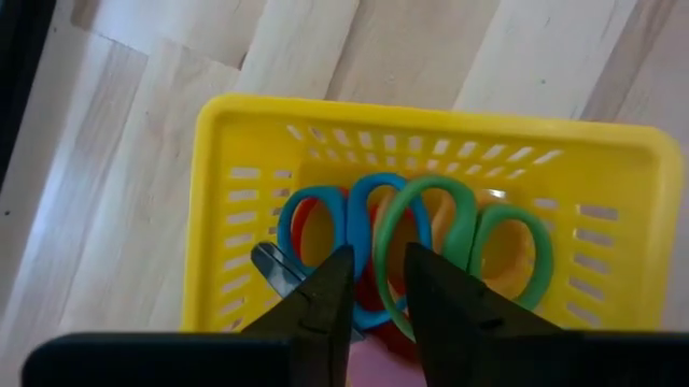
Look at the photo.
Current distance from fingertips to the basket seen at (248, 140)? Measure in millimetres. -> The basket seen at (248, 140) is located 54 mm from the end effector's fingertips.
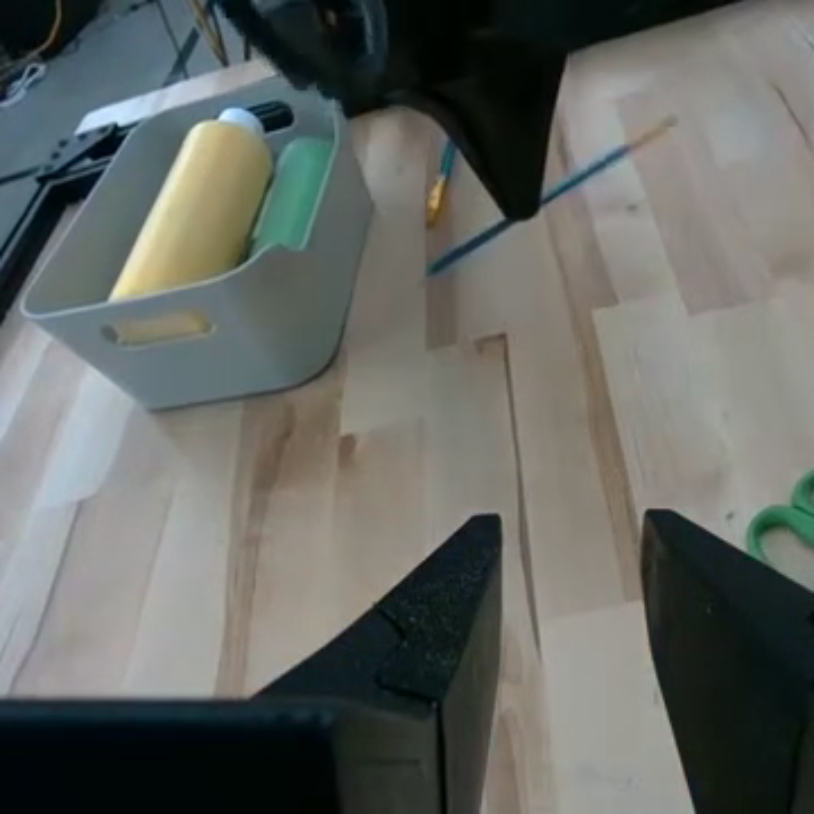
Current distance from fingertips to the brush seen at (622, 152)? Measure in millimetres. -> The brush seen at (622, 152) is located 385 mm from the end effector's fingertips.
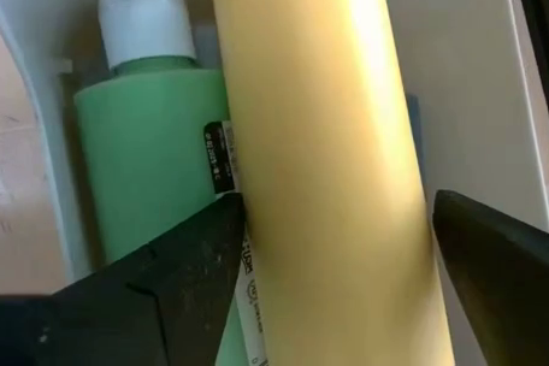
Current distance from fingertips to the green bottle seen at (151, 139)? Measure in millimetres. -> The green bottle seen at (151, 139) is located 56 mm from the end effector's fingertips.
